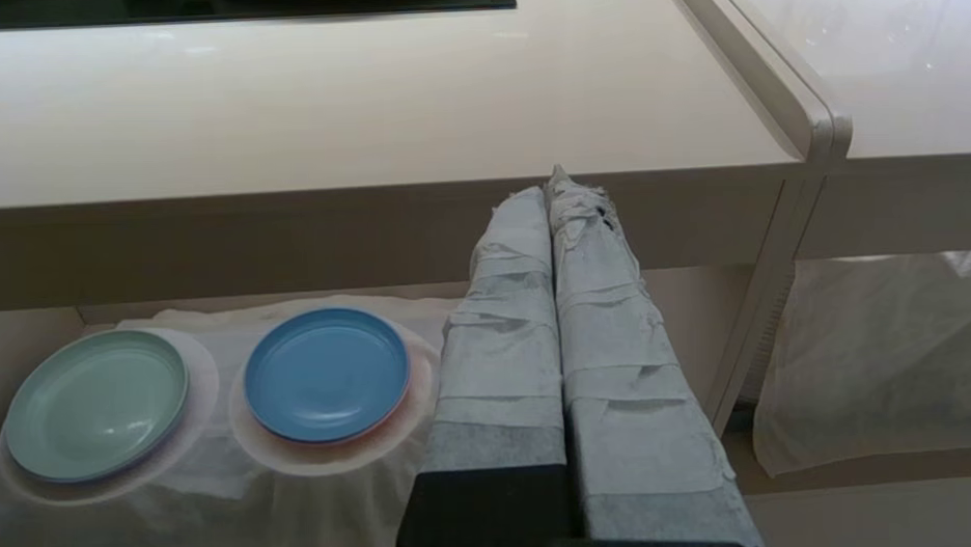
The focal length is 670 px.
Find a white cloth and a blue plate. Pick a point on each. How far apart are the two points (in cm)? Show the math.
White cloth: at (968, 348), depth ~ 76.7 cm
Blue plate: at (327, 365), depth ~ 81.5 cm
Offset across the image ~ 75.9 cm
Depth offset = 81.5 - 76.7 = 4.8 cm
Distance = sqrt(offset across the image**2 + depth offset**2) = sqrt(75.9**2 + 4.8**2) = 76.1 cm
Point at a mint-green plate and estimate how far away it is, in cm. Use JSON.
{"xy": [96, 405], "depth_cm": 77.5}
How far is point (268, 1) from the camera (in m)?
0.64
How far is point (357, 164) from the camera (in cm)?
43.9
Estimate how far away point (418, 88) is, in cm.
51.2
